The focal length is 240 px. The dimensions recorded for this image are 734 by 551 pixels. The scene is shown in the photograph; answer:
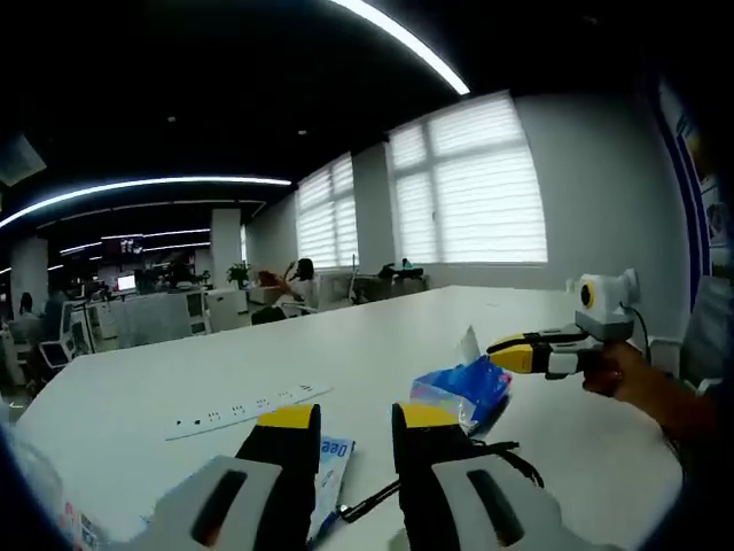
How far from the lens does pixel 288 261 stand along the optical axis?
489.4cm

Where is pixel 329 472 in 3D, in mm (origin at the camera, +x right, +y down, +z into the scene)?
(-32, 175, 183)

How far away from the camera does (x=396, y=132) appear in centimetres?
272.6

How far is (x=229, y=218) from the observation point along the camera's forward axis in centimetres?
478.1

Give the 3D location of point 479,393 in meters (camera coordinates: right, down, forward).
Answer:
(0.150, 0.134, 0.267)

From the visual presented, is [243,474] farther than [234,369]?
No

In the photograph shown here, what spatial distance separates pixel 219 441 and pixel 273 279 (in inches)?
129.97

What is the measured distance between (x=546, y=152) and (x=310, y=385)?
247.6 cm

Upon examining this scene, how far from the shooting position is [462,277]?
2352 mm

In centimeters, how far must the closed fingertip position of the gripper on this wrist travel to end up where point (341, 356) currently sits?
43.9

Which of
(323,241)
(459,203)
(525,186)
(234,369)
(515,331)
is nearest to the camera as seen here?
(234,369)

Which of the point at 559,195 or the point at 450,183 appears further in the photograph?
the point at 450,183

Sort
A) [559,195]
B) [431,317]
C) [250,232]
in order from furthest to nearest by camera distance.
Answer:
[250,232] → [559,195] → [431,317]

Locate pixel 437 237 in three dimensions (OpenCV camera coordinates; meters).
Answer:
(0.810, -0.571, 2.546)

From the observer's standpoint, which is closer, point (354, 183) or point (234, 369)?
point (234, 369)

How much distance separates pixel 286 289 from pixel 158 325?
210.4 cm

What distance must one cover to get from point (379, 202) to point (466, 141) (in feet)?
4.577

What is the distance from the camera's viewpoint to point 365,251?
335.5 cm

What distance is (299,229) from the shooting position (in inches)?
184.74

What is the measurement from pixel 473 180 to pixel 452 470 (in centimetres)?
260.0

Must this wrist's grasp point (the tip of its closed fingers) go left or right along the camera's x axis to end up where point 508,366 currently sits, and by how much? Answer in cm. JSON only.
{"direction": "right", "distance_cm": 15.3}

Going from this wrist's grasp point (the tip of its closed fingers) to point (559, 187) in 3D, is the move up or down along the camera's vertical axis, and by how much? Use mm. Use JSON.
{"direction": "up", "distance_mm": 930}

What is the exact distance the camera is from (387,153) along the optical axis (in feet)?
9.369

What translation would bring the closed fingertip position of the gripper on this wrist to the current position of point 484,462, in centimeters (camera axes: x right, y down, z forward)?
(3.7, -0.1, -7.4)

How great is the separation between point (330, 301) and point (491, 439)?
2721mm

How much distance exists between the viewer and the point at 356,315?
0.993 meters

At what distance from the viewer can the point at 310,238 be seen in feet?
14.475
